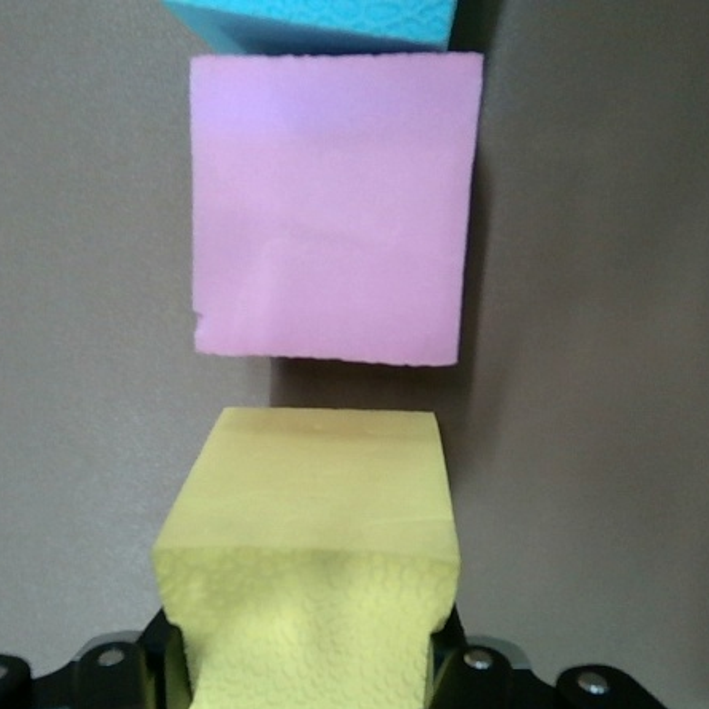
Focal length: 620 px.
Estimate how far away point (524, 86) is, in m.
0.178
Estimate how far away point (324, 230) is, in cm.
13.1
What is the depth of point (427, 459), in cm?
14.9
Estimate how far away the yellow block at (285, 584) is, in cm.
12.1
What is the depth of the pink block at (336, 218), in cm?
12.6
